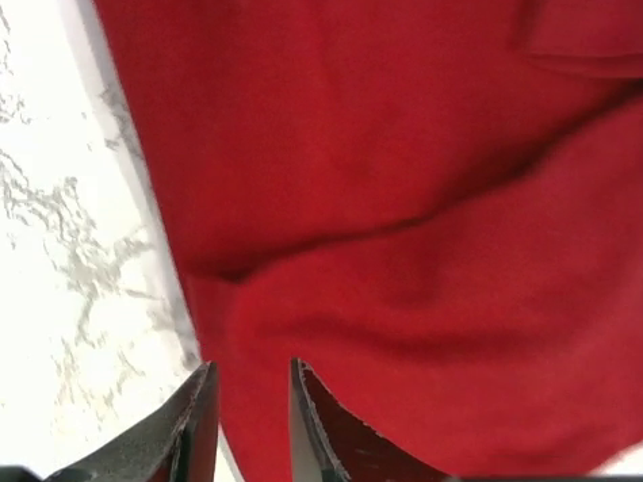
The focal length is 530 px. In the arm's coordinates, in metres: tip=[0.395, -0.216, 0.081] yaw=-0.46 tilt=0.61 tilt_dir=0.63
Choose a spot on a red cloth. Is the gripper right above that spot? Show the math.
Red cloth: at (418, 180)
Going straight down, the gripper lands at: (203, 305)
Error right in the image ≈ 0.090 m
Error up in the image ≈ 0.044 m
Image right, in the arm's axes = (cos(yaw), sin(yaw)) = (cos(-0.46), sin(-0.46)) = (0.896, -0.444)
Image up, in the arm's axes = (-sin(yaw), cos(yaw)) = (0.444, 0.896)
Move = error right · image right + error up · image up = 0.090 · (0.896, -0.444) + 0.044 · (0.444, 0.896) = (0.100, -0.001) m
Target = tip + move = (0.395, -0.216) + (0.100, -0.001) = (0.495, -0.217) m
Length of the move = √(0.100² + (-0.001)²) = 0.100 m
Lined up (within 0.02 m)? 0.100 ≥ 0.02, so no
